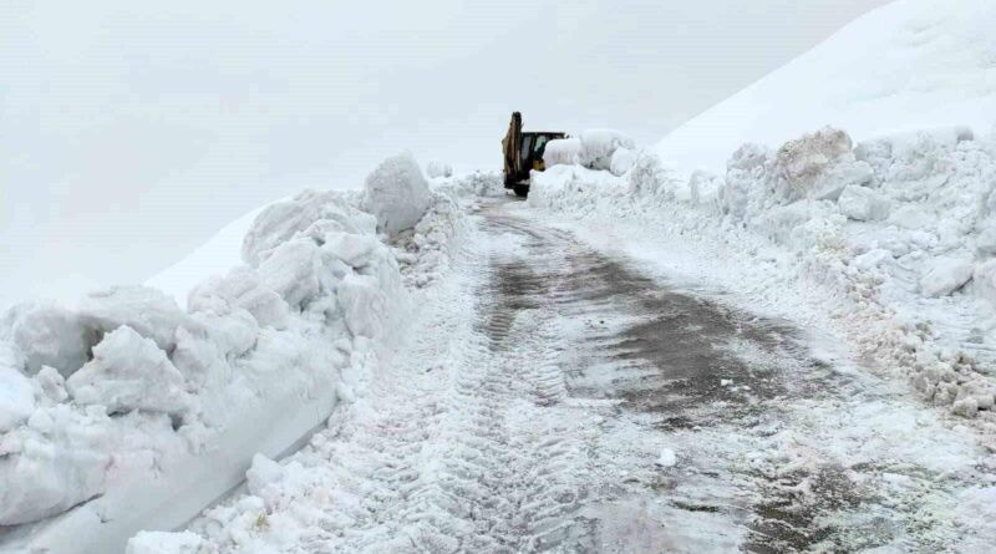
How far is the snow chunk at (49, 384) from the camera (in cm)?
351.6
